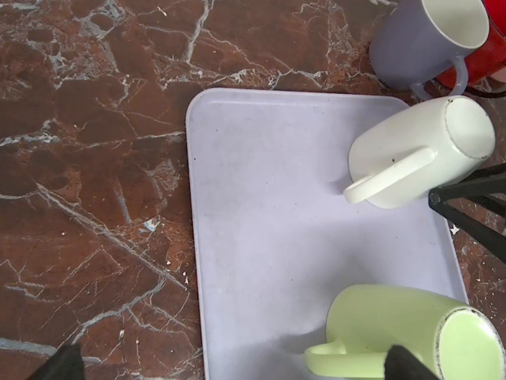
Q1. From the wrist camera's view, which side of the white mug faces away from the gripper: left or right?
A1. right

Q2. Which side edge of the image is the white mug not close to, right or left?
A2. left

